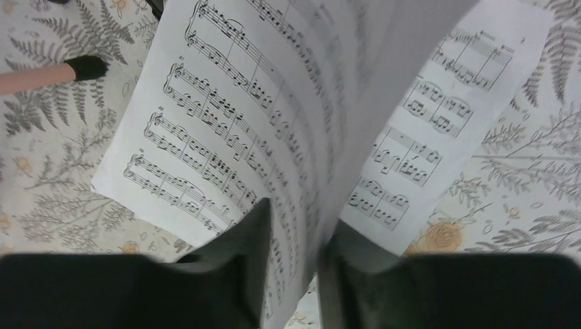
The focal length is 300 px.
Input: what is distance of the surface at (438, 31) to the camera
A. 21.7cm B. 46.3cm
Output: A.
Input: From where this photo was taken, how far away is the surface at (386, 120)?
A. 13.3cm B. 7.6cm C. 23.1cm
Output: C.
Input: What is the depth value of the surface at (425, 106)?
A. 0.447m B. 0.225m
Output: B.
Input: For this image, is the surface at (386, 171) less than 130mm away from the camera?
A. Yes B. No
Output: B.
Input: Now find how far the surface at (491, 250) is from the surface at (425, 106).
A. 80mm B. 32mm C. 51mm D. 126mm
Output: D.
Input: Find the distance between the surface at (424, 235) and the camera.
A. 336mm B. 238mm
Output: B.
